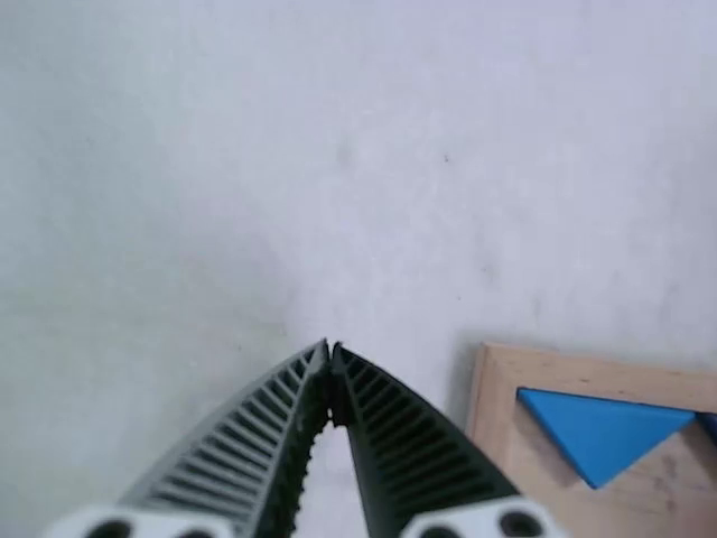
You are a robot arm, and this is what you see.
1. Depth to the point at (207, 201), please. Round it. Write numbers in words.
six inches
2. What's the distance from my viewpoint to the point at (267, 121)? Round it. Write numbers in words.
five inches
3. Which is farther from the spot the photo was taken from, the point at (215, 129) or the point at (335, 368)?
the point at (215, 129)
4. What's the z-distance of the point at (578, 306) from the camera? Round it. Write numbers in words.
six inches
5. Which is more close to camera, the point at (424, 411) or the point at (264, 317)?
the point at (424, 411)
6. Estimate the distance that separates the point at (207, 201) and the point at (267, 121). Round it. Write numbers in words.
one inch
